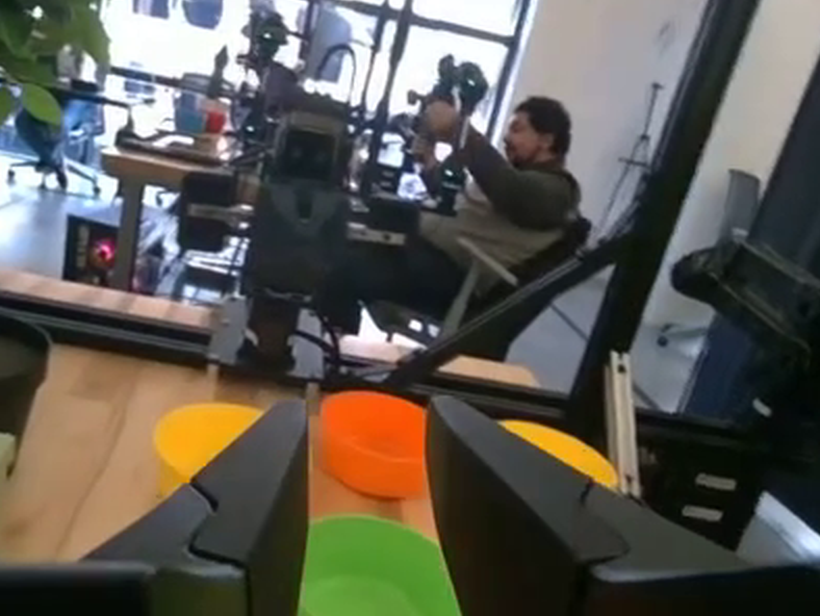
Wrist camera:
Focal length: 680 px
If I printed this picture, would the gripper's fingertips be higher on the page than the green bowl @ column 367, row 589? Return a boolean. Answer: True
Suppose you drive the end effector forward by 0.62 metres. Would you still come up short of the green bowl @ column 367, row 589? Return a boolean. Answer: False
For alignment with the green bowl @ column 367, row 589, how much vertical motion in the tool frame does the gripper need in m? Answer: 0.275 metres down
